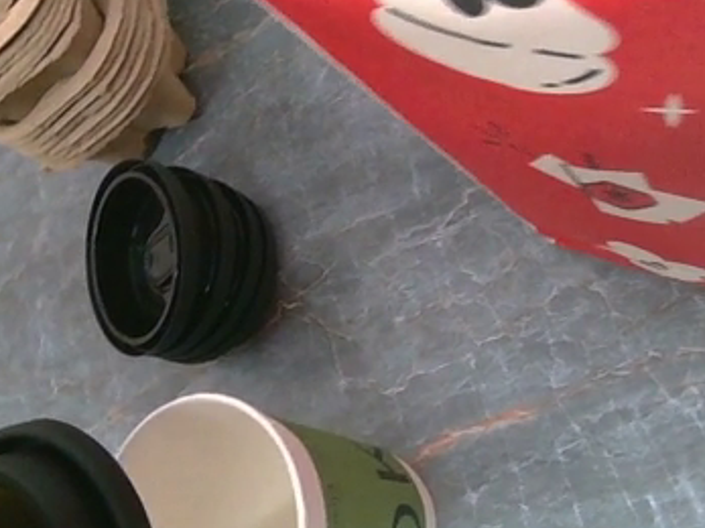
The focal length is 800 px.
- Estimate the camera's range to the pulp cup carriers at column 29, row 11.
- Around 34.0 cm.
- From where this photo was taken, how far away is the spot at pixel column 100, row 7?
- About 38.4 cm.
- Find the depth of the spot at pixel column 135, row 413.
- The camera is 42.3 cm from the spot at pixel column 135, row 413.
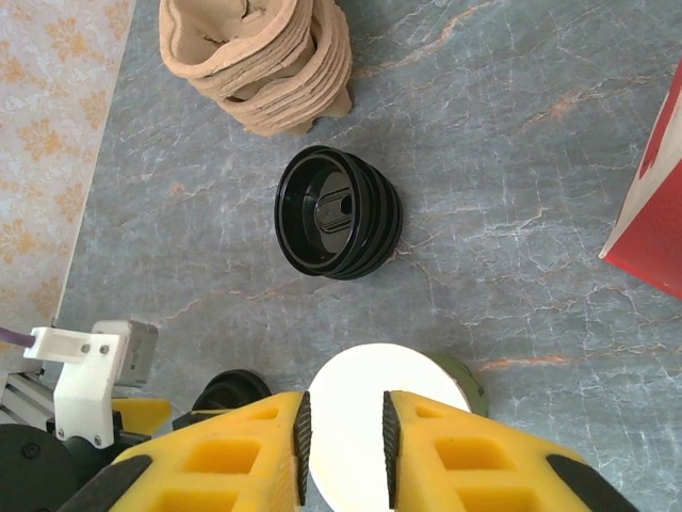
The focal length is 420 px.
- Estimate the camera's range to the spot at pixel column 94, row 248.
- Around 51.8 cm.
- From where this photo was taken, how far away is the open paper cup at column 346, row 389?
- About 20.6 cm.
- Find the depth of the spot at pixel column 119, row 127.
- The camera is 53.1 cm from the spot at pixel column 119, row 127.
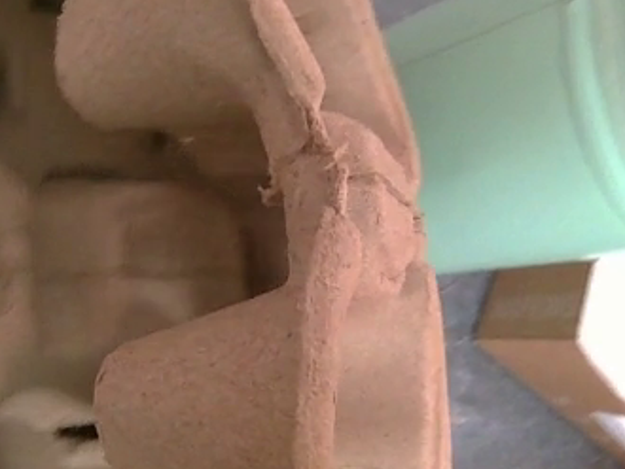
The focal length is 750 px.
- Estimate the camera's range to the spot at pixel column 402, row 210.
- Around 11.4 cm.
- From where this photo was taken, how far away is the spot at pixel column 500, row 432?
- About 36.5 cm.
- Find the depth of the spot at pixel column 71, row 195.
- The camera is 15.5 cm from the spot at pixel column 71, row 195.
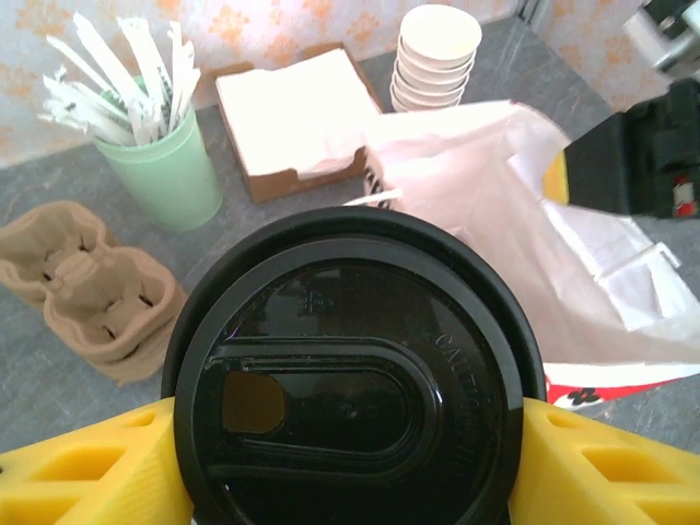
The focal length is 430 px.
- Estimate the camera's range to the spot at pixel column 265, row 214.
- Around 57.6 cm.
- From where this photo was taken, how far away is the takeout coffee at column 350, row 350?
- About 8.8 cm.
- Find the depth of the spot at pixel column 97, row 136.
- The camera is 41.6 cm from the spot at pixel column 97, row 136.
